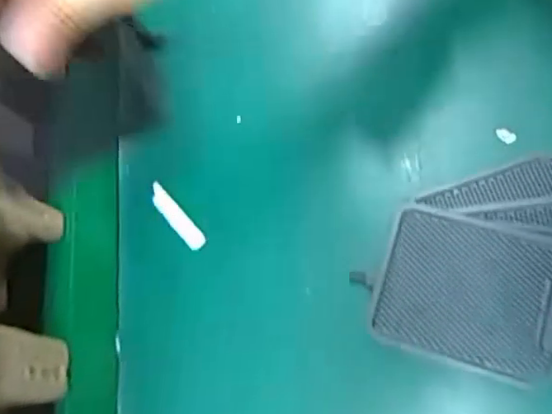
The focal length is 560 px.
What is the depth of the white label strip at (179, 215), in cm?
36.8
